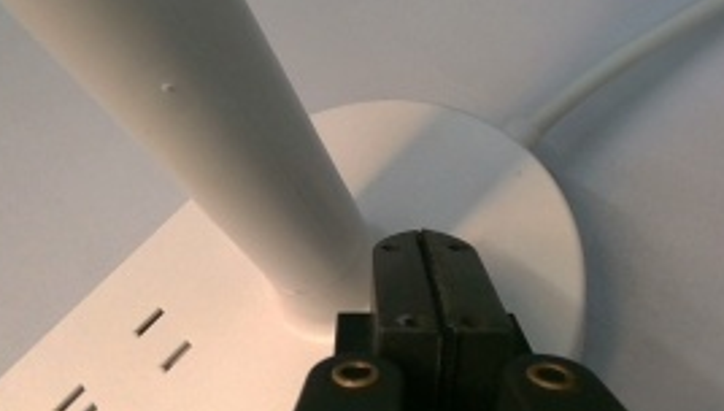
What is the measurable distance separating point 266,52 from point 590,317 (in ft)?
0.334

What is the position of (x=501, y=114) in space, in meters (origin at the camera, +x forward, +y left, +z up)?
(0.177, -0.041, 0.027)

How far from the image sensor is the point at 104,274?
0.618ft

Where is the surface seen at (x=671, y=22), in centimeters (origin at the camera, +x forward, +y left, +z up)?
(17.2, -8.9, 5.3)

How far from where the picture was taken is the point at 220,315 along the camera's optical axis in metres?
0.131

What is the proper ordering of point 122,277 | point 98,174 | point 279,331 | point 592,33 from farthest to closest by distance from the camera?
1. point 98,174
2. point 592,33
3. point 122,277
4. point 279,331

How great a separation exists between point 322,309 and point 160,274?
5.7 centimetres

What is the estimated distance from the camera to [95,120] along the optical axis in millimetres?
232

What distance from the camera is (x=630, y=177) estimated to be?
15.4 centimetres

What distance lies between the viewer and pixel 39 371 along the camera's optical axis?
0.137 m

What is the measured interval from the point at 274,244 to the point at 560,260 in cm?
5.7

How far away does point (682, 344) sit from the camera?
5.08 inches

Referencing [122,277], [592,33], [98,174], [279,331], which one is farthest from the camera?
[98,174]

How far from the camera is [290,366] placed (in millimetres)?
119

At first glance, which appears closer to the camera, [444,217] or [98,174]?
[444,217]

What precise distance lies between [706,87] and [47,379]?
185 mm

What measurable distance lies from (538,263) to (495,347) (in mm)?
49

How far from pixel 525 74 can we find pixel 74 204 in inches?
6.34

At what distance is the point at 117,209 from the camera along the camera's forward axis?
0.665 ft

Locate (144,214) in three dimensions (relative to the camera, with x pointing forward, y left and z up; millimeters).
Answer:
(197, 73, -3)

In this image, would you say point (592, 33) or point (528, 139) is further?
point (592, 33)

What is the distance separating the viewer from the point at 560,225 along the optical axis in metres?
0.120

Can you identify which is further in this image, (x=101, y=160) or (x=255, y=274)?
(x=101, y=160)
